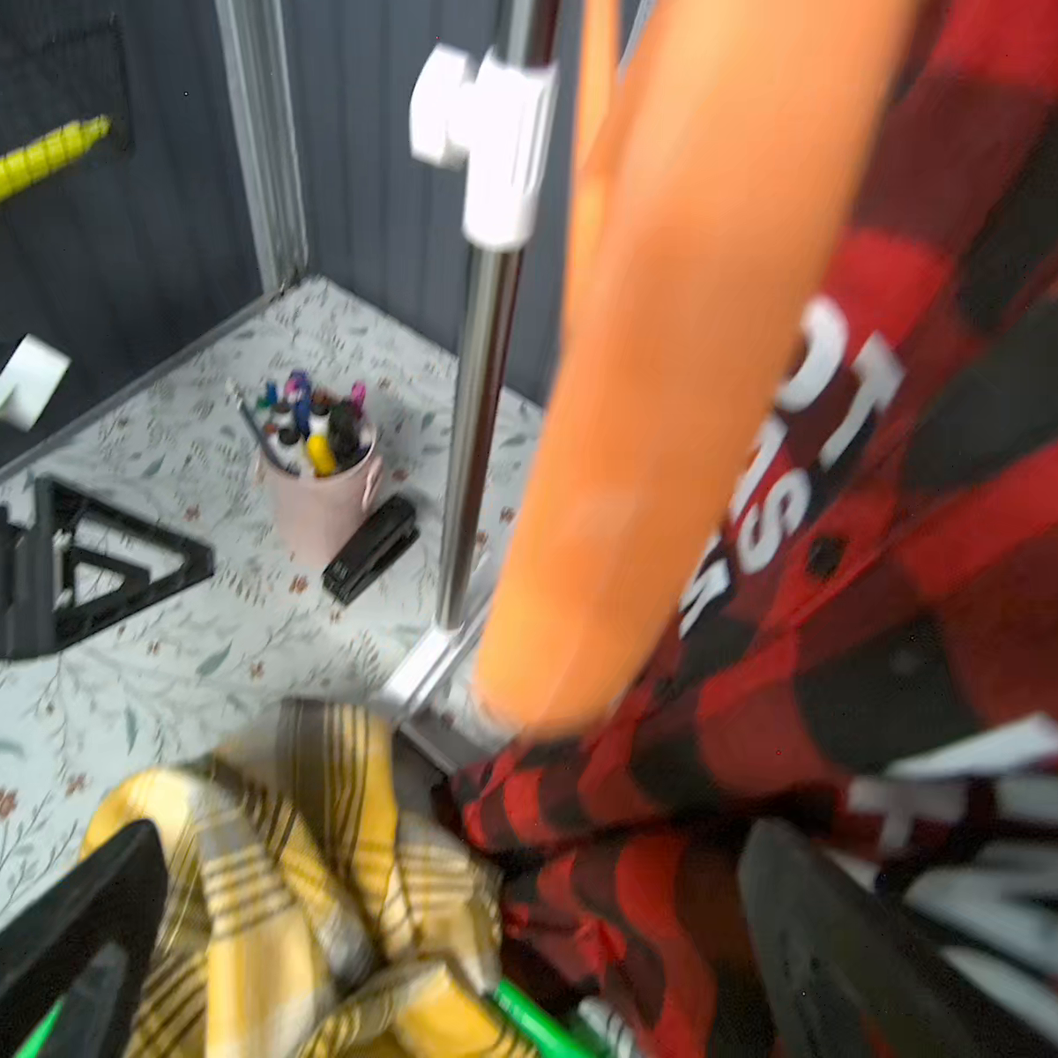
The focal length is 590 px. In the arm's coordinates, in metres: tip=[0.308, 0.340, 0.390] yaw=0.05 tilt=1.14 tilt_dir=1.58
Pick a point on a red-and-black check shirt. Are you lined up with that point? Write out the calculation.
Red-and-black check shirt: at (1018, 578)
Spot straight below the gripper: (415, 972)
Error right in the picture ≈ 0.107 m
Error up in the picture ≈ 0.046 m
Picture right, in the arm's axes = (cos(yaw), sin(yaw)) = (cos(0.05), sin(0.05)) = (0.999, 0.050)
Picture up, in the arm's axes = (-sin(yaw), cos(yaw)) = (-0.050, 0.999)
Move = error right × picture right + error up × picture up = 0.107 × (0.999, 0.050) + 0.046 × (-0.050, 0.999) = (0.105, 0.051) m
Goal = tip + move = (0.308, 0.340) + (0.105, 0.051) = (0.413, 0.391) m
Length of the move = √(0.105² + 0.051²) = 0.117 m
Lined up (within 0.02 m)? 0.117 ≥ 0.02, so no
